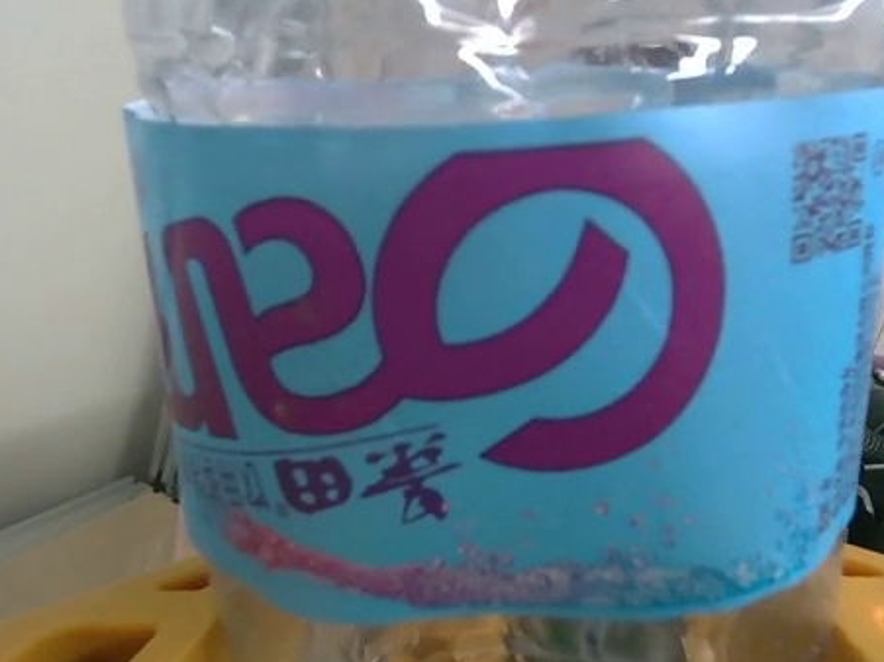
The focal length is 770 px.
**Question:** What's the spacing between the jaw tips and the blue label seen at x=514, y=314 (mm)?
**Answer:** 53 millimeters

